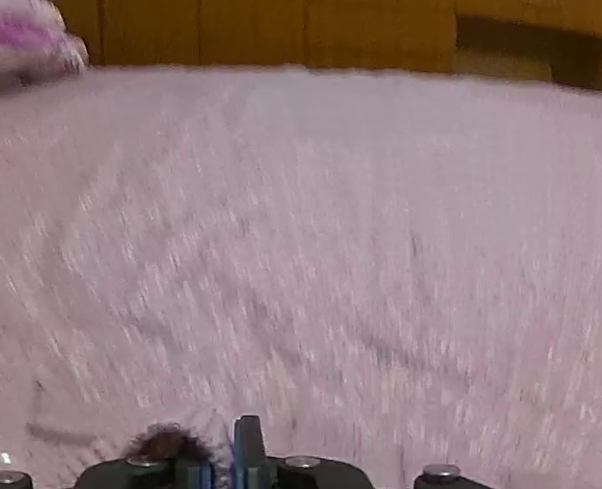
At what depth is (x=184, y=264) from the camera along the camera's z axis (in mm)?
493

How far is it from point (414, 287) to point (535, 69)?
7.977ft

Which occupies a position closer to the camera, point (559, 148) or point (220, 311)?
point (220, 311)

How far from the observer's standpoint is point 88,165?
73.1 cm

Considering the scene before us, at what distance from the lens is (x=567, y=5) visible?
2247 millimetres

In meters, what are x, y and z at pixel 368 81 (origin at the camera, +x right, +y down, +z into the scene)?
(0.157, -0.369, 1.405)

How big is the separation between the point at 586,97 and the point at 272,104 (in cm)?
83.3

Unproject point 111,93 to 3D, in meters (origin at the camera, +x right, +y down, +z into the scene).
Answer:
(-0.371, -0.304, 1.199)

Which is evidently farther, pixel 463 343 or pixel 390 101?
pixel 390 101

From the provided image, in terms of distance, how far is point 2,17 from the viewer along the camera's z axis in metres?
1.226

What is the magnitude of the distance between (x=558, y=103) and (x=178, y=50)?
1.605m

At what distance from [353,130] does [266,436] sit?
66.1 centimetres

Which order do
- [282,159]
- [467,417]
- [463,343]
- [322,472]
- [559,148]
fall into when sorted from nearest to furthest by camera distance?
[322,472]
[467,417]
[463,343]
[282,159]
[559,148]

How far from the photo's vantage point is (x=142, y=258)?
1.654 feet

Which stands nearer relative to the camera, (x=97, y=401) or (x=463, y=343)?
(x=97, y=401)

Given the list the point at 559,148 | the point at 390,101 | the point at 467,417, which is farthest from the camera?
the point at 390,101

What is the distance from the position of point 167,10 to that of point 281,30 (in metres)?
0.457

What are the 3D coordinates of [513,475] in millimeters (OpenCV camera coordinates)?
(102, 106, 271)

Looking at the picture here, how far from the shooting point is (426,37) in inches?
92.20

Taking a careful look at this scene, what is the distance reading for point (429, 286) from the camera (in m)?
0.471

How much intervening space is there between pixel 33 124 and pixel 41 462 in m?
0.794

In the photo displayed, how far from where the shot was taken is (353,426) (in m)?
0.312

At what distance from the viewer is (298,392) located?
34.7 cm
